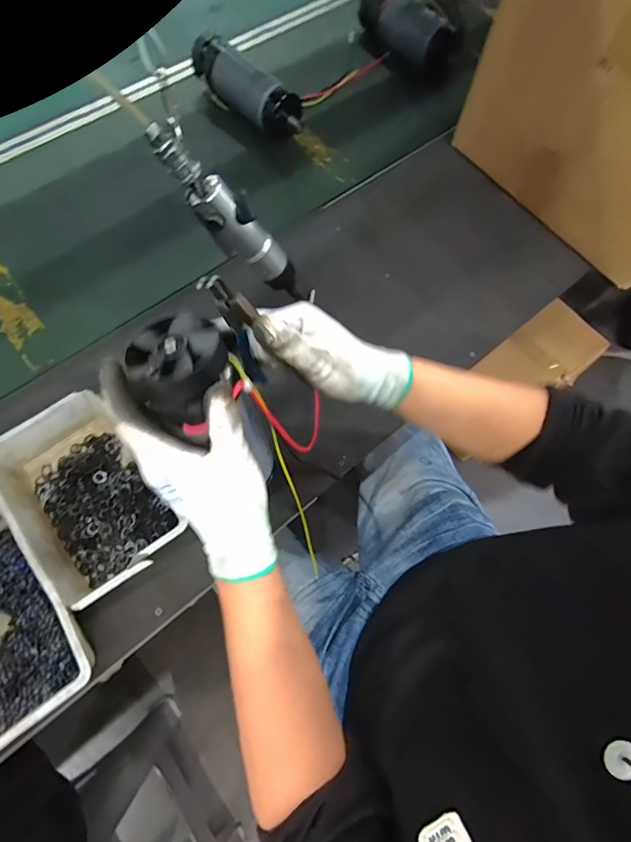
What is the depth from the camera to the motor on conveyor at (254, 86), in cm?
69.7
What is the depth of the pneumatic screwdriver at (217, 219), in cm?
43.3
